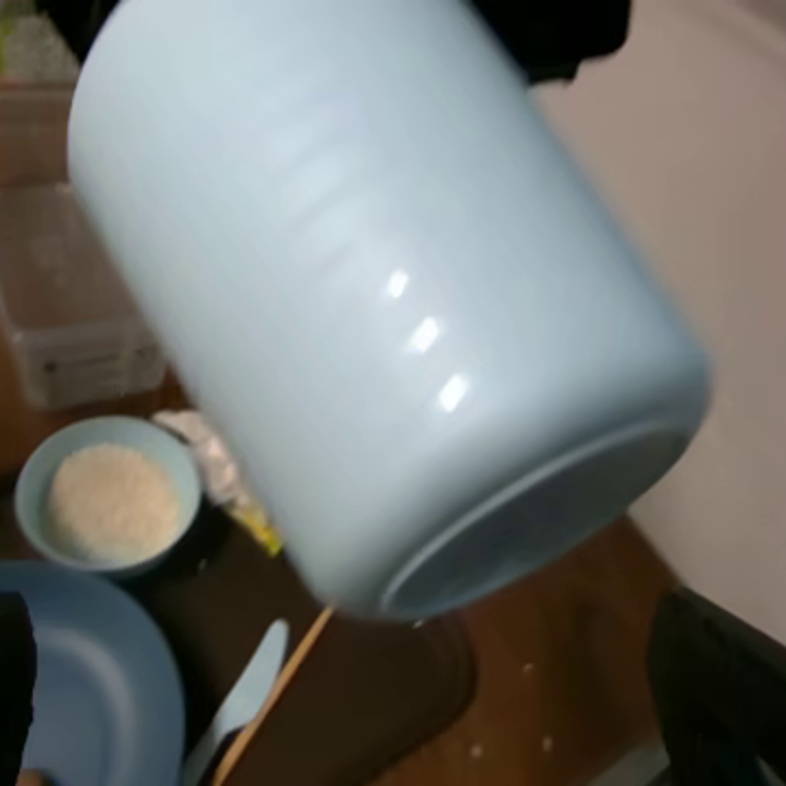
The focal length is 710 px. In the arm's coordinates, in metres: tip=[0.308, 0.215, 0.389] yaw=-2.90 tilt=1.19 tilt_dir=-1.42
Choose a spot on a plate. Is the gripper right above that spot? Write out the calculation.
Plate: pixel (105, 728)
Spot straight below the gripper: (343, 649)
Offset right in the picture ~ -0.063 m
Offset up in the picture ~ 0.103 m (measured in the arm's xy plane; from this camera angle, the point appears below the landing spot)
Picture right, in the arm's axes = (cos(yaw), sin(yaw)) = (cos(-2.90), sin(-2.90)) = (-0.971, -0.239)
Picture up, in the arm's axes = (-sin(yaw), cos(yaw)) = (0.239, -0.971)
Move = offset right * picture right + offset up * picture up = -0.063 * (-0.971, -0.239) + 0.103 * (0.239, -0.971) = (0.086, -0.085) m
Target = tip + move = (0.308, 0.215) + (0.086, -0.085) = (0.394, 0.130) m
Distance to move = sqrt(0.086**2 + (-0.085)**2) = 0.121 m
Lined up (within 0.02 m)? 0.121 >= 0.02, so no
